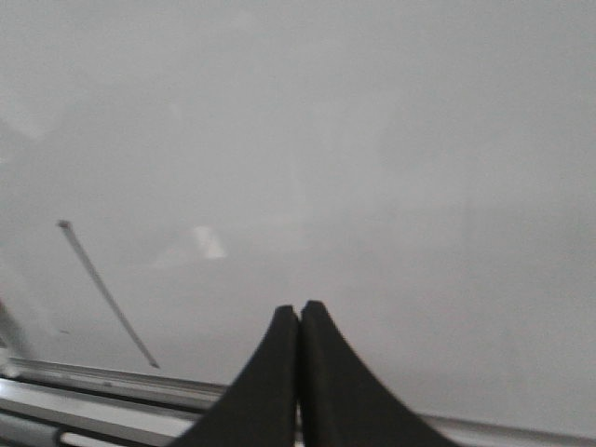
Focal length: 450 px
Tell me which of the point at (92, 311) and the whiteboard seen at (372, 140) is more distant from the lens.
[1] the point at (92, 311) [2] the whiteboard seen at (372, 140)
[1]
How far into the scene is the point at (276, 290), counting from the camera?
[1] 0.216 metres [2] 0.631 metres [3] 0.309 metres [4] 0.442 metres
[1]
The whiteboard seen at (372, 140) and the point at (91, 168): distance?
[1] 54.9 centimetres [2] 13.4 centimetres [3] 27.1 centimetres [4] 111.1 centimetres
[2]
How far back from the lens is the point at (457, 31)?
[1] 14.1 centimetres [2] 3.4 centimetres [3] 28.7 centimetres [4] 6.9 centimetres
[1]
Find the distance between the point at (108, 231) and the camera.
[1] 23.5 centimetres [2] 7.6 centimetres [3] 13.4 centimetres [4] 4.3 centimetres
[1]
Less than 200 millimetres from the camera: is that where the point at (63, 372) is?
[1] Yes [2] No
[2]
